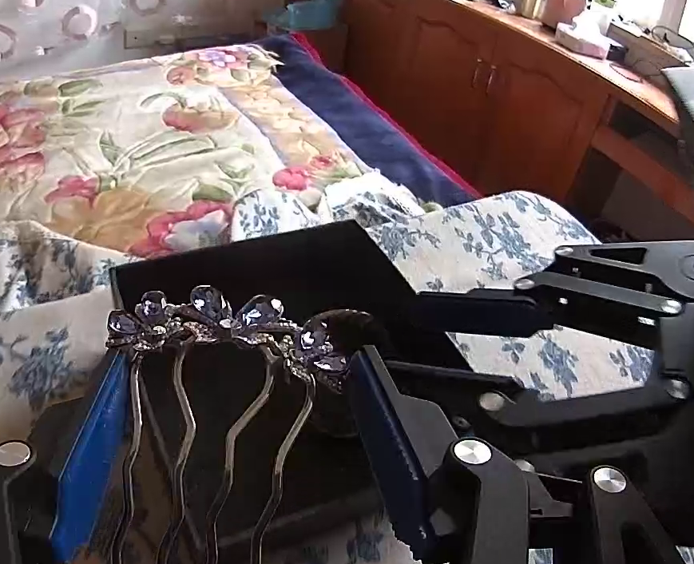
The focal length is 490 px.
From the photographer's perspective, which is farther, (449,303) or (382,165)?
(382,165)

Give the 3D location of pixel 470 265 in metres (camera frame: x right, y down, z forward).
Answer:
(0.088, -0.010, 0.341)

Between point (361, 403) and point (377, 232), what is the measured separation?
239 mm

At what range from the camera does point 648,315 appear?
0.519 ft

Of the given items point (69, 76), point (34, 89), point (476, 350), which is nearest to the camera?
point (476, 350)

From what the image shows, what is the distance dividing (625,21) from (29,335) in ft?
5.934

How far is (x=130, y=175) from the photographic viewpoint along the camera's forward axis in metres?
0.773

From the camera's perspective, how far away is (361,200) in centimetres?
83.9

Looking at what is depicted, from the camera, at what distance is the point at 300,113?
1069 mm

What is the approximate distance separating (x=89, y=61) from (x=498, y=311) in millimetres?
1992

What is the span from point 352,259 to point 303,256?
0.026 m

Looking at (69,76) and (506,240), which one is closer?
(506,240)

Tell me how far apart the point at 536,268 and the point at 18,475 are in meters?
0.356

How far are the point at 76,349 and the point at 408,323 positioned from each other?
0.165m

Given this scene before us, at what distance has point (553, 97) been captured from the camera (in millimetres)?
1218

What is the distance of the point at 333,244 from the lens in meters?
0.249

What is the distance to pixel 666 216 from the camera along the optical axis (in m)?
1.368

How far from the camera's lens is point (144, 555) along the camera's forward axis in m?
0.165

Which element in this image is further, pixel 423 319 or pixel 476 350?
pixel 476 350

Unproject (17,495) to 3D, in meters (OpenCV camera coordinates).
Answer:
(-0.049, 0.036, 0.060)

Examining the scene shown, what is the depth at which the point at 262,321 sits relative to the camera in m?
0.127

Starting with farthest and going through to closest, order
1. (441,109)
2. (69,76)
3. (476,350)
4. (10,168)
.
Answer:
(441,109)
(69,76)
(10,168)
(476,350)

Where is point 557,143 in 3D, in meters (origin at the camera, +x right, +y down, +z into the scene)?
(0.607, -0.366, 1.262)
